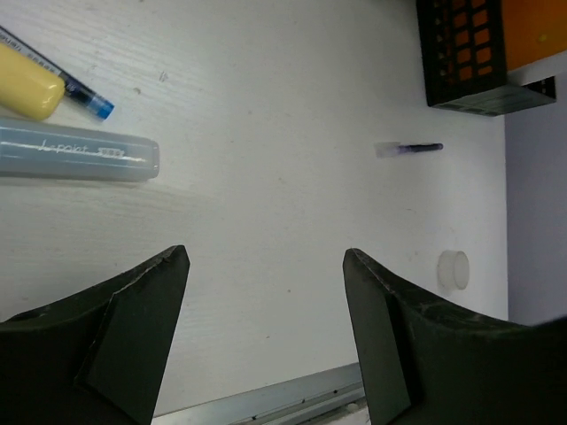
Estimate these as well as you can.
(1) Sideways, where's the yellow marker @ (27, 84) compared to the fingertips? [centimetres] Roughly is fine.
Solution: left by 11
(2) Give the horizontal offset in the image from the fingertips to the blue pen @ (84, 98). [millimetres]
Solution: left by 94
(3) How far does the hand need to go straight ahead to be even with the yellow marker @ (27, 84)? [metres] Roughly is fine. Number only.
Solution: 0.06
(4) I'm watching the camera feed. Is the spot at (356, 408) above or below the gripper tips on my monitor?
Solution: below
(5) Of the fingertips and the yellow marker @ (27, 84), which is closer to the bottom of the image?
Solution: the fingertips
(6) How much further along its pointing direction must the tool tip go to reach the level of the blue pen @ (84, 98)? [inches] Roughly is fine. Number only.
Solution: 3
